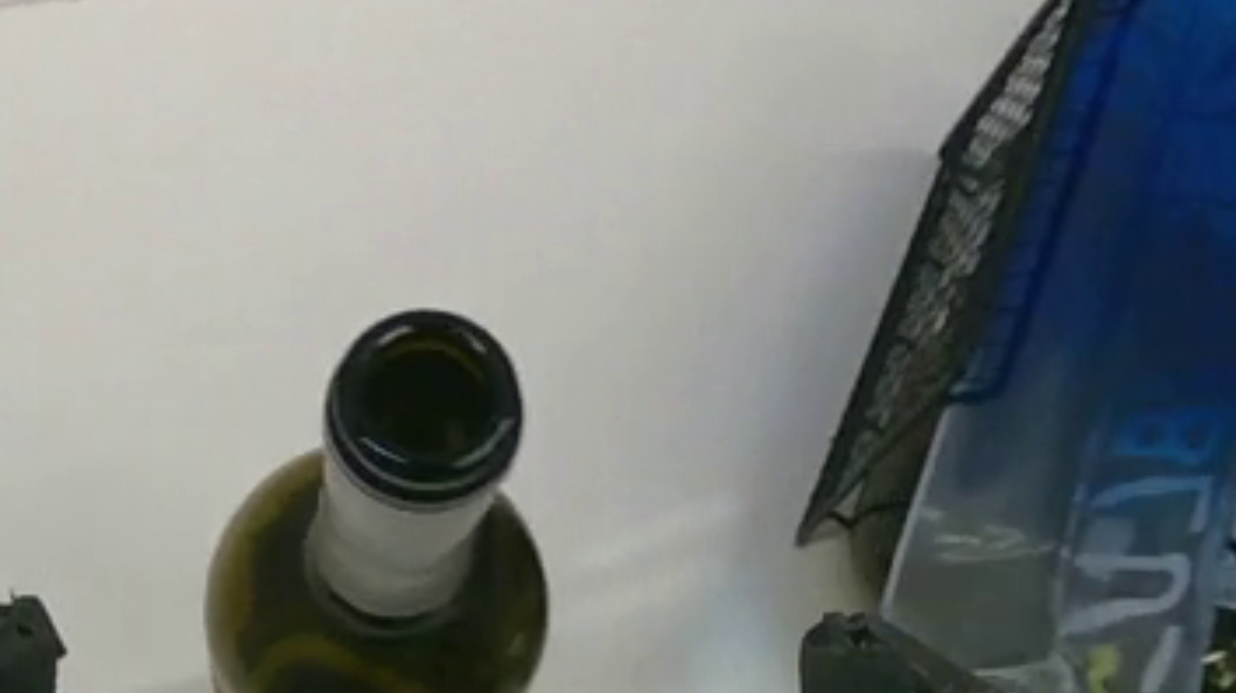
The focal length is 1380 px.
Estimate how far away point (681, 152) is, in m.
0.57
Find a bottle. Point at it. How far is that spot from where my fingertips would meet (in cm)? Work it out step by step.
Where the fingertips would meet: pixel (437, 644), depth ≈ 14.9 cm
Bottle: pixel (372, 586), depth ≈ 23.9 cm
Forward = object depth - fingertip depth = 23.9 - 14.9 = 9.0 cm
Right of the fingertips ≈ -1.5 cm
Down from the fingertips ≈ 0.1 cm
Total distance = √(forward² + right² + down²) = √(9.0² + (-1.5)² + 0.1²) = 9.1 cm
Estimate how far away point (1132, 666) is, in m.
0.33
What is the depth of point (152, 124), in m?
0.54
